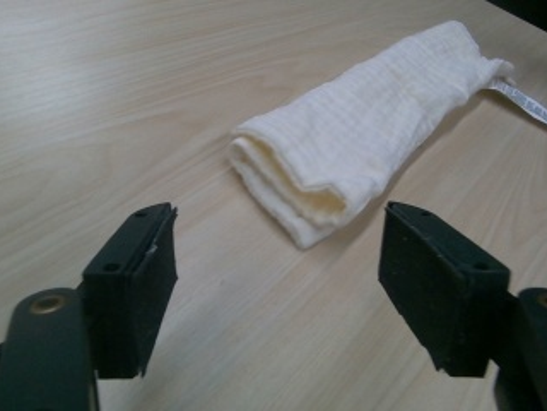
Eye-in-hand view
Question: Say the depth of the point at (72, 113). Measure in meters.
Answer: It's 0.191 meters away.

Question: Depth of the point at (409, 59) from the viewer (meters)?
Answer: 0.289 meters from the camera.

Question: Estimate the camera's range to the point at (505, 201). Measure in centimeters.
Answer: The camera is 25.0 centimeters from the point at (505, 201).

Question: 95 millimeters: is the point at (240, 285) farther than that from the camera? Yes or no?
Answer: Yes

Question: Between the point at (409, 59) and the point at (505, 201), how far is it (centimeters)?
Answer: They're about 12.4 centimeters apart.

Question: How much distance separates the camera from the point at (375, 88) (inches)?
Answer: It's 9.9 inches away.

